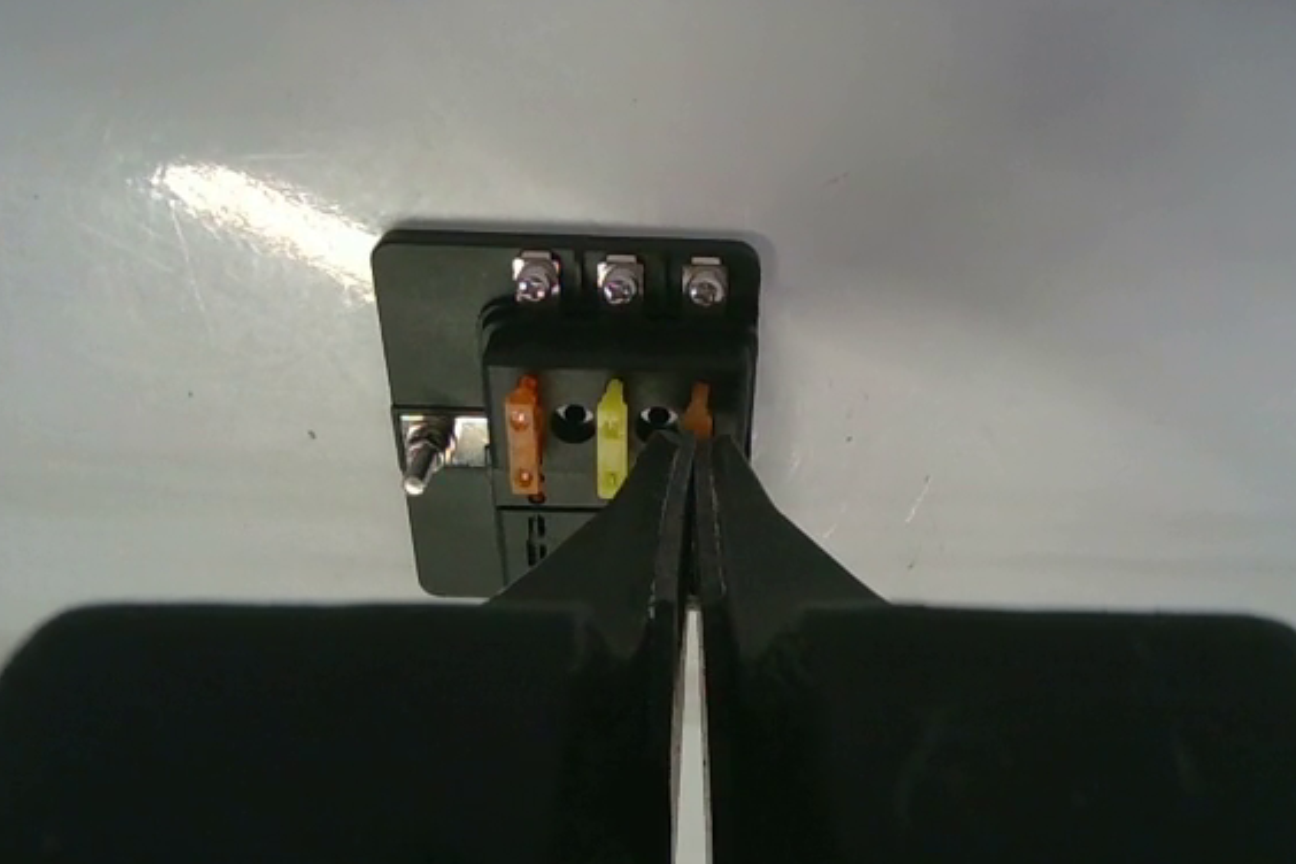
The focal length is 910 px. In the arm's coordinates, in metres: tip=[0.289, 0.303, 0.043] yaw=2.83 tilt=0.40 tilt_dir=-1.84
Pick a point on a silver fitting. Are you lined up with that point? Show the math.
Silver fitting: at (536, 270)
Where the gripper would land: (679, 416)
Error right in the picture ≈ -0.025 m
Error up in the picture ≈ 0.022 m
Picture right, in the arm's axes = (cos(yaw), sin(yaw)) = (cos(2.83), sin(2.83)) = (-0.952, 0.307)
Picture up, in the arm's axes = (-sin(yaw), cos(yaw)) = (-0.307, -0.952)
Move = error right × picture right + error up × picture up = -0.025 × (-0.952, 0.307) + 0.022 × (-0.307, -0.952) = (0.017, -0.029) m
Target = tip + move = (0.289, 0.303) + (0.017, -0.029) = (0.306, 0.274) m
Distance to move = √(0.017² + (-0.029)²) = 0.034 m
Lined up (within 0.02 m)? 0.034 ≥ 0.02, so no
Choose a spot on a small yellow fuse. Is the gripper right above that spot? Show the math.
Small yellow fuse: at (614, 405)
Where the gripper would land: (679, 416)
Error right in the picture ≈ -0.010 m
Error up in the picture ≈ 0.005 m
Picture right, in the arm's axes = (cos(yaw), sin(yaw)) = (cos(2.83), sin(2.83)) = (-0.952, 0.307)
Picture up, in the arm's axes = (-sin(yaw), cos(yaw)) = (-0.307, -0.952)
Move = error right × picture right + error up × picture up = -0.010 × (-0.952, 0.307) + 0.005 × (-0.307, -0.952) = (0.008, -0.008) m
Target = tip + move = (0.289, 0.303) + (0.008, -0.008) = (0.297, 0.295) m
Distance to move = √(0.008² + (-0.008)²) = 0.011 m
Lined up (within 0.02 m)? 0.011 < 0.02, so yes
